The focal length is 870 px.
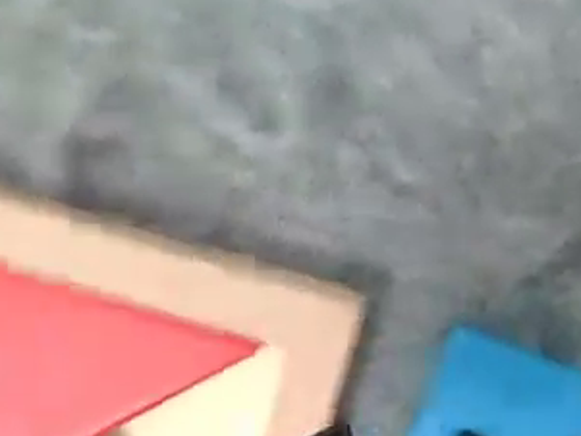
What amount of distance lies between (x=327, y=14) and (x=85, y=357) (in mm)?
67

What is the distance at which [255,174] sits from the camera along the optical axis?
5.76 inches

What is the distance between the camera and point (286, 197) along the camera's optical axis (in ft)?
0.479

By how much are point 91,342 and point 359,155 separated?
0.052 metres

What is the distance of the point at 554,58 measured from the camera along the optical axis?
0.136 m

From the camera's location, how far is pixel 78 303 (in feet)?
0.471

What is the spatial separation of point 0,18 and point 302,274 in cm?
6.2

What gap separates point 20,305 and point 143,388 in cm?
2.3

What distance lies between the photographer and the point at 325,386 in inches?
5.51

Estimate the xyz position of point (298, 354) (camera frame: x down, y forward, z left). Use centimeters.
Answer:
(2.2, 14.0, -0.1)

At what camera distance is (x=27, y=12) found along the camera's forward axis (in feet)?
0.488

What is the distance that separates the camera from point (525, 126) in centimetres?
13.8

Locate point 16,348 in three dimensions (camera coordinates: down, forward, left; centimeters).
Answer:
(2.1, 14.6, 4.4)

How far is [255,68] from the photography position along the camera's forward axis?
14.4cm

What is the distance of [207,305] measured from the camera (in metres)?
0.141

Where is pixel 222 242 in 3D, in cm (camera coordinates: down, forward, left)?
(0.4, 14.9, 1.1)

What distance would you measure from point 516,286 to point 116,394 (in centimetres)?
6.8

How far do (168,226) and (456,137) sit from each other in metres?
0.050
